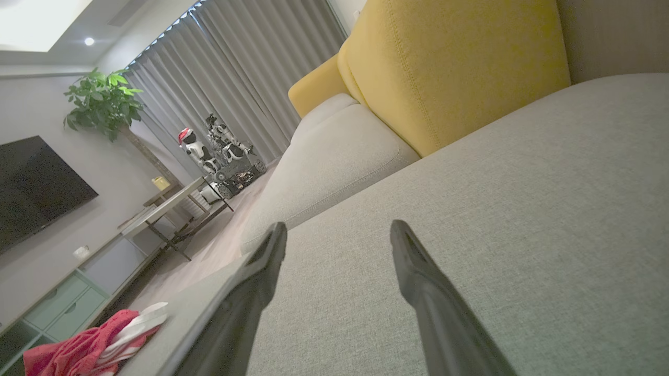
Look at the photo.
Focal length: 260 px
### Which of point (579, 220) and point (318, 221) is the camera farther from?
point (318, 221)

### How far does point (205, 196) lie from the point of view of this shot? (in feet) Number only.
12

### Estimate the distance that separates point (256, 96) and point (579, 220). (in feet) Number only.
13

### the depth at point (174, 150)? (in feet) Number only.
13

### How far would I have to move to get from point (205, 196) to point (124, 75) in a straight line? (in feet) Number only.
7

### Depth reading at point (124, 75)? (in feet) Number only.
11

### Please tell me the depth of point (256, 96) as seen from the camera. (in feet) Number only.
12

